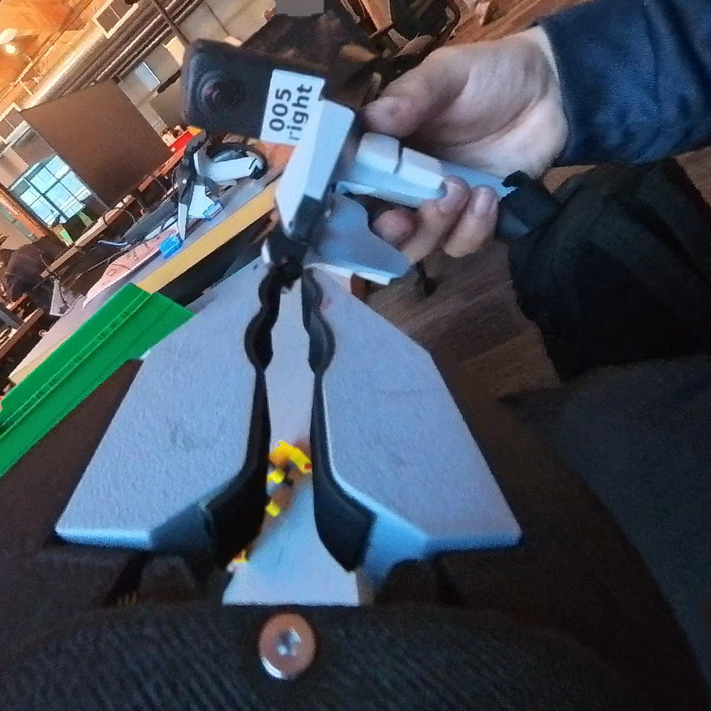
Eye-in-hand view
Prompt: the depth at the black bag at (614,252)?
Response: 763mm

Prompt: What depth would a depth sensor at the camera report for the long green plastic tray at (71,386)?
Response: 476mm

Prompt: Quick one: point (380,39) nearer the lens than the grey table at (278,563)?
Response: nope

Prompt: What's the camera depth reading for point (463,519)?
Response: 71mm

